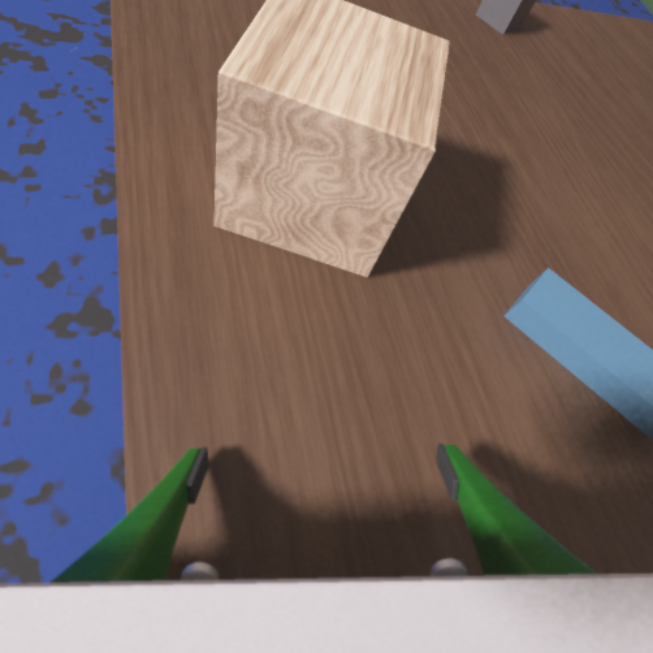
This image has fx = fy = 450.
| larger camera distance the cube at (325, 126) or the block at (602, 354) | the block |
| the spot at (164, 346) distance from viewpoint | 5.2 inches |
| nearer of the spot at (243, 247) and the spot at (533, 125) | the spot at (243, 247) |
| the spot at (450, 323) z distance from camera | 6.4 inches |
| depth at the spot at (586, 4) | 13.9 inches |
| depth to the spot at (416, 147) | 4.5 inches |
